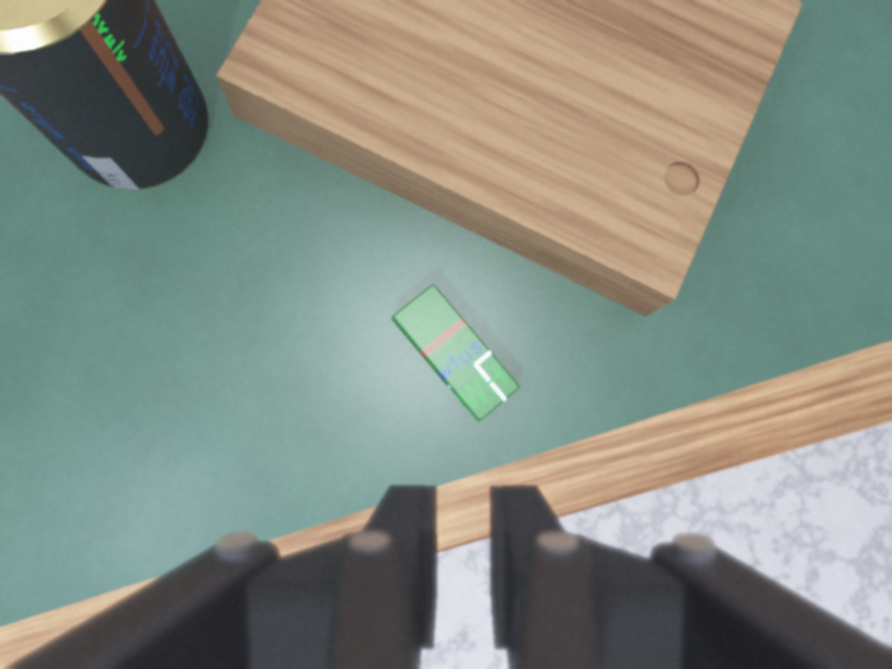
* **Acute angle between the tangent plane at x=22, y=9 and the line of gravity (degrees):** 90
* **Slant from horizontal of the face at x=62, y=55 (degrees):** 90
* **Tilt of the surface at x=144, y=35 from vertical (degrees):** 0
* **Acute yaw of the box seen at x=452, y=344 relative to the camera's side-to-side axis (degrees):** 50
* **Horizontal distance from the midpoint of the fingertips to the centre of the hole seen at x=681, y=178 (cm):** 17
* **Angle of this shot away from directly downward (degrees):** 11
